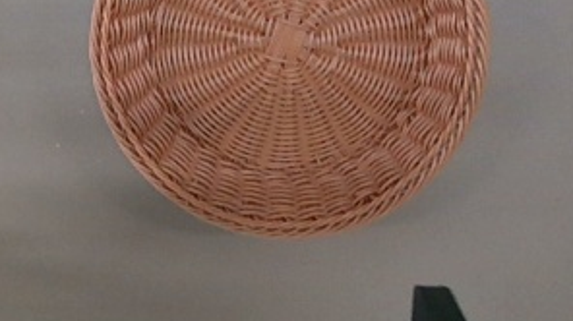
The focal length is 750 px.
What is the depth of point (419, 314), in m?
0.139
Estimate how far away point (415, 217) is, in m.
0.625
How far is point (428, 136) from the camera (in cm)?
57.5
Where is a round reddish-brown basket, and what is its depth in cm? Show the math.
Position in the image: (289, 47)
Edge pixels: (91, 39), (486, 39)
Size in pixels = 486 - 91 = 395 px
Physical size ~ 28.8 cm
Distance from the camera = focal length * physical size / size in pixels = 750 * 28.8 / 395 = 54.7 cm
